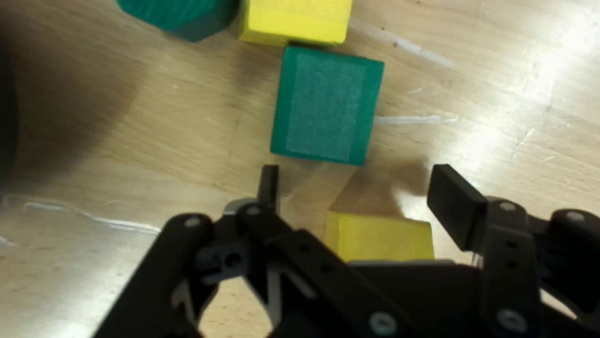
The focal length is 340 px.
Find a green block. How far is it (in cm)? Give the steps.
Position in the image: (330, 83)
Edge pixels: (317, 160), (335, 53)
Apparent size = √((335 - 317)² + (160 - 53)²) = 109 px
Physical size ≈ 3.9 cm
Depth = focal length × physical size / apparent size = 340 × 3.9 / 109 = 12.2 cm
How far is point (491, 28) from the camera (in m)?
0.151
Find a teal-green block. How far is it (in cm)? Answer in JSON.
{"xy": [192, 19], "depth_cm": 10.9}
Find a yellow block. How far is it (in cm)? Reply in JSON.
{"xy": [280, 21], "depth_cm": 11.4}
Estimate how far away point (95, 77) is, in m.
0.146
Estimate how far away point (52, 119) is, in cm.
14.9
